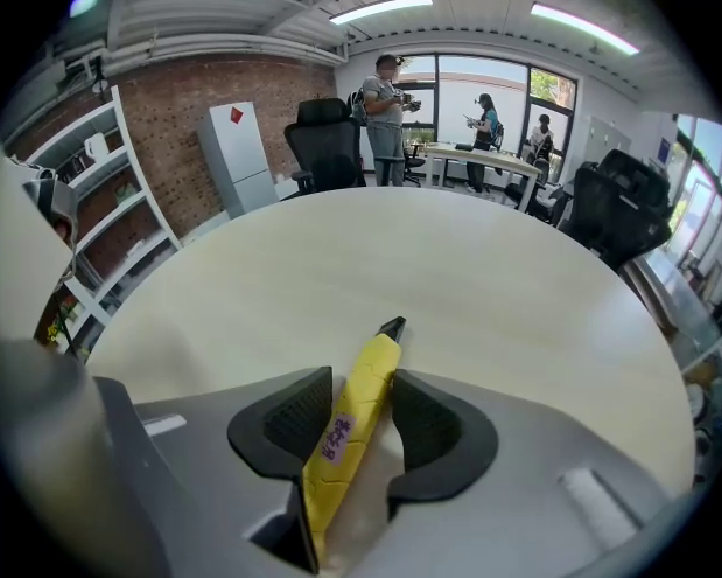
If you measured from the camera, would pixel (280,176) or pixel (413,238) be closer? pixel (413,238)
Which of pixel (328,180) and pixel (503,334) is the camera farther from? pixel (328,180)
how far away is pixel (462,348) from the camera in this shot
Use mm. approximately 127 mm
From this vantage point, how far off is pixel (275,361)? Use mm. approximately 132 mm
How far into the scene is pixel (209,209), counting from the camera? Use mm. approximately 1806 mm
How long would a straight line from pixel (462,348) to pixel (209,209) be? Use mm. approximately 2933 mm
Please estimate how far pixel (280,176) lies from pixel (503,334). Use mm. approximately 3508 mm
